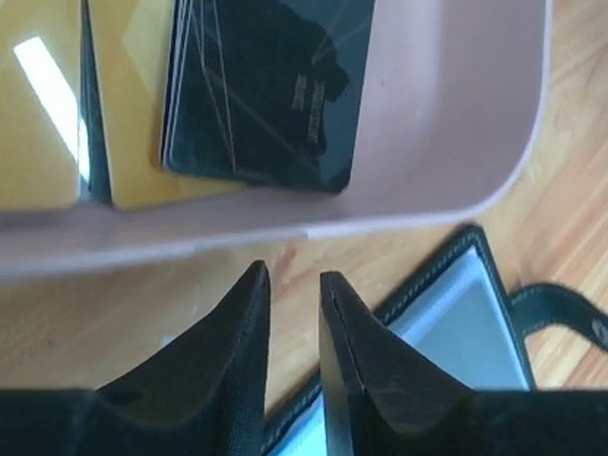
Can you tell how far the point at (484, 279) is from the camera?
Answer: 21.9cm
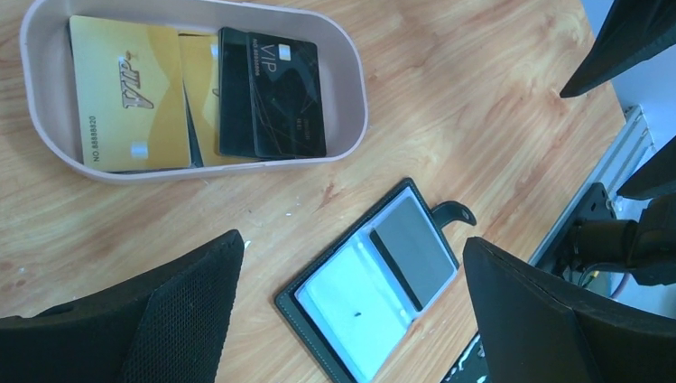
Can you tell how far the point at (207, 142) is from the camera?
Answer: 25.0cm
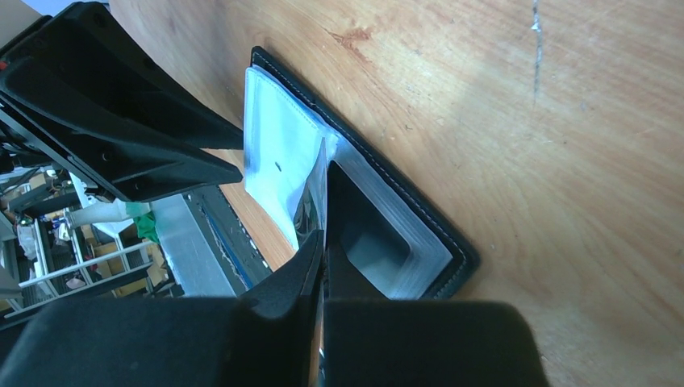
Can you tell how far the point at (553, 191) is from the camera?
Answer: 9.2cm
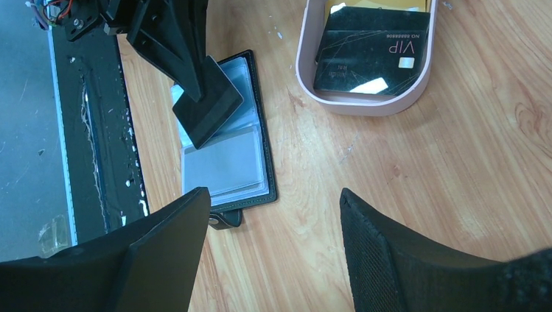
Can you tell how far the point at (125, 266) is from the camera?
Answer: 7.4cm
